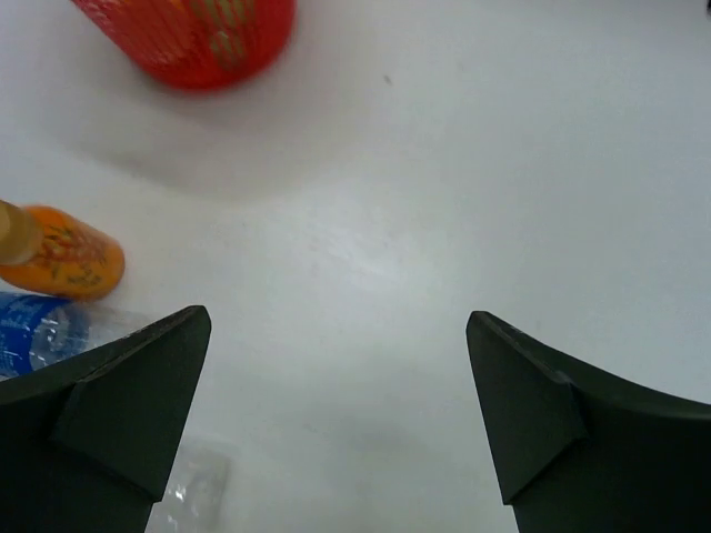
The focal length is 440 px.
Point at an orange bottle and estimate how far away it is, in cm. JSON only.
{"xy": [52, 254], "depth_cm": 30.3}
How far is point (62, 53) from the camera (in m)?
0.441
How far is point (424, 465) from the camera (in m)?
0.342
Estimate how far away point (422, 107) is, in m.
0.414
